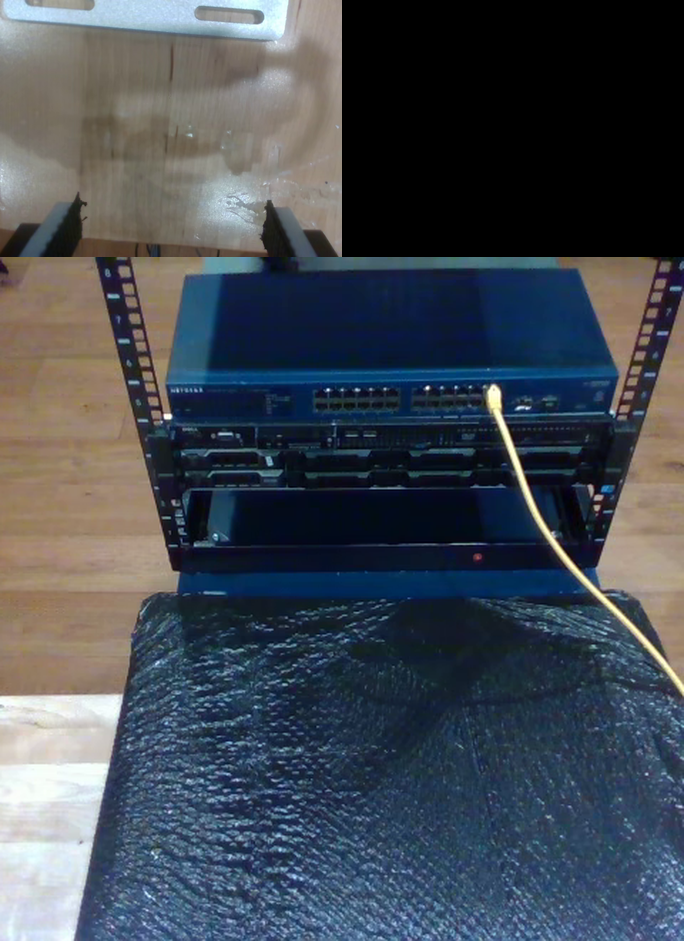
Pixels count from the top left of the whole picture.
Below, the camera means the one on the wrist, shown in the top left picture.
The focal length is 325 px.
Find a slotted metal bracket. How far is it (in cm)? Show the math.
Position in the image: (150, 16)
Opposite edges: (17, 20), (286, 20)
Size in pixels = 286 - 17 = 269 px
True size ≈ 12.2 cm
Distance = focal length · true size / size in pixels = 325 · 12.2 / 269 = 14.7 cm
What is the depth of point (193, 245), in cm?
17.7
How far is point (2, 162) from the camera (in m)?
0.165
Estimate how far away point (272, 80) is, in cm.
15.8
